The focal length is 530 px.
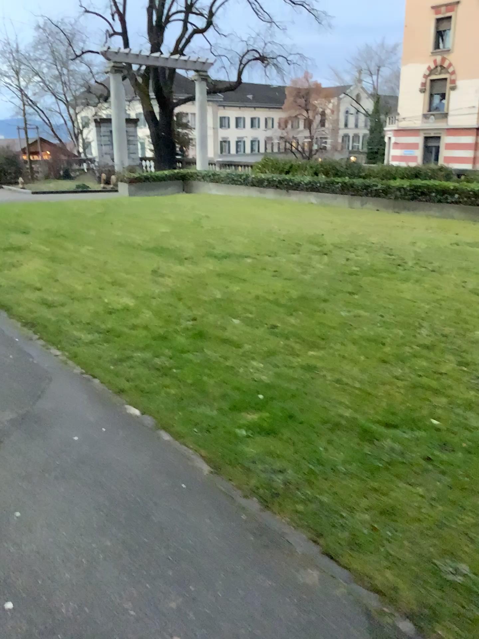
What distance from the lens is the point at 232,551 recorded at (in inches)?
80.7

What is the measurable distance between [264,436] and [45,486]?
3.66 ft

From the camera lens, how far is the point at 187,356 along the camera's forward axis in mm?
3891

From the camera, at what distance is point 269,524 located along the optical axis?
2215 mm

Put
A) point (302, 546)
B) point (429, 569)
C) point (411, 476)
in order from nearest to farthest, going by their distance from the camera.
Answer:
point (429, 569)
point (302, 546)
point (411, 476)

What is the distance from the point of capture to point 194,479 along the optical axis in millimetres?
2521

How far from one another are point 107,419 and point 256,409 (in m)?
0.87

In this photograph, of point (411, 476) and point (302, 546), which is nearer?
point (302, 546)

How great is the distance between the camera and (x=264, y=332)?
171 inches

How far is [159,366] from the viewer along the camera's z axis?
3.74 metres

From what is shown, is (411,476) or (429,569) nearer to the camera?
(429,569)

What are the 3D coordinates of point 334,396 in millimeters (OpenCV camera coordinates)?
(587, 517, 3250)

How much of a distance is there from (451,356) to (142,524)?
2537 millimetres

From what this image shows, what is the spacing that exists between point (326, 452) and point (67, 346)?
2347mm

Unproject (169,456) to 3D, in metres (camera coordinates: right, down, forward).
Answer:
(-0.35, 0.73, 2.70)

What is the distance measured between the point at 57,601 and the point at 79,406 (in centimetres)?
150

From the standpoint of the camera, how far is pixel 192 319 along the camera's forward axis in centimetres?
468

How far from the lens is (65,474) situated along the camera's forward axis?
99.7 inches

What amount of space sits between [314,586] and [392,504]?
58 centimetres

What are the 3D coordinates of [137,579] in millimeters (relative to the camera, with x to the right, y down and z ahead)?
(-364, 958, 1907)

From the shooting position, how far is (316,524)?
7.19 ft

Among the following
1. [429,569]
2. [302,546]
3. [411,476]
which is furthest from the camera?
[411,476]
